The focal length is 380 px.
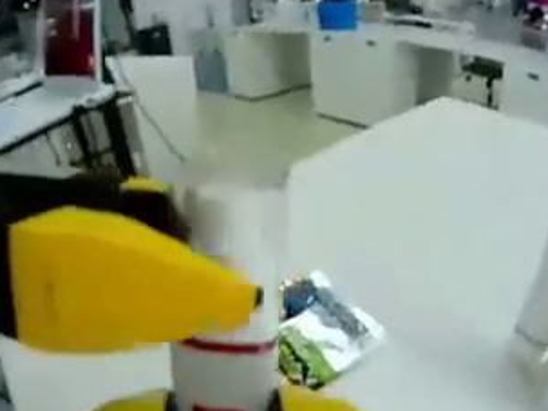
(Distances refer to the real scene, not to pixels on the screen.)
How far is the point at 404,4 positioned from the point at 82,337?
6138 mm

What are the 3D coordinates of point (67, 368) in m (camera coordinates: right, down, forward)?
(-0.195, 0.157, 0.301)

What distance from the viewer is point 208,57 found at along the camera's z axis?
13.525 ft

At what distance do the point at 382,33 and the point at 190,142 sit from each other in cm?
172.1

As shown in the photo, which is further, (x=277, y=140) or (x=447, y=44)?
(x=277, y=140)

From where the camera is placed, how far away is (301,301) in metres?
0.37

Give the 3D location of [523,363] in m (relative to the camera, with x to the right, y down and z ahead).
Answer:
(0.240, 0.140, 0.276)

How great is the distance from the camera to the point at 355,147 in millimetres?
709

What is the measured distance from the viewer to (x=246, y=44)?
138.85 inches

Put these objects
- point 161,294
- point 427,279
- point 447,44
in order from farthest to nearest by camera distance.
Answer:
point 447,44, point 427,279, point 161,294

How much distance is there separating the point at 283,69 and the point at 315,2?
0.97 meters

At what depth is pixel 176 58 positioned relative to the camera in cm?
196.1

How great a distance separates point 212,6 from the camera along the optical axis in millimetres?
4090

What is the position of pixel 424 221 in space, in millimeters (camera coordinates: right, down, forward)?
(204, 20, 485)

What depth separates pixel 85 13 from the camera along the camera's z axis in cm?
44.9

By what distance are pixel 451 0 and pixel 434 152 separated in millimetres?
5440

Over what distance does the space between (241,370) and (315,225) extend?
1.341 ft

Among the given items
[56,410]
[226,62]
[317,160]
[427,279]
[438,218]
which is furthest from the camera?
[226,62]

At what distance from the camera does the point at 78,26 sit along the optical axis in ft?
1.56

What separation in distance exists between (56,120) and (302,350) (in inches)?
16.57

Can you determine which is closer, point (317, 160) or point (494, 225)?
point (494, 225)

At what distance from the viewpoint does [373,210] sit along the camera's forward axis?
0.52m

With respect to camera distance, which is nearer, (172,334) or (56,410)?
(172,334)
